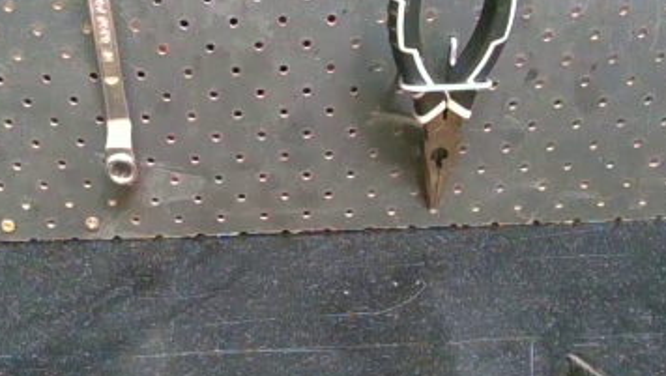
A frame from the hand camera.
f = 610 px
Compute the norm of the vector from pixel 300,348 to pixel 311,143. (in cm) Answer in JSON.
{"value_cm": 11.7}
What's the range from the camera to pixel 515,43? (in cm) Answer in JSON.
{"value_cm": 34.0}
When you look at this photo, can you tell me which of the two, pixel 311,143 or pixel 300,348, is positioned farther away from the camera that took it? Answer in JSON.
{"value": "pixel 311,143"}
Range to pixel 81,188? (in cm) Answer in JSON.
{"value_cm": 34.4}
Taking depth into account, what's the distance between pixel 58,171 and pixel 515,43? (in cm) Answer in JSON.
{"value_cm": 26.6}
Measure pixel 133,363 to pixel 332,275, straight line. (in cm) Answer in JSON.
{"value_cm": 11.8}
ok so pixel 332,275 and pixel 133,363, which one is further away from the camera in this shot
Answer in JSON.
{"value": "pixel 332,275"}
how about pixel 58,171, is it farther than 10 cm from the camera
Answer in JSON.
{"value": true}
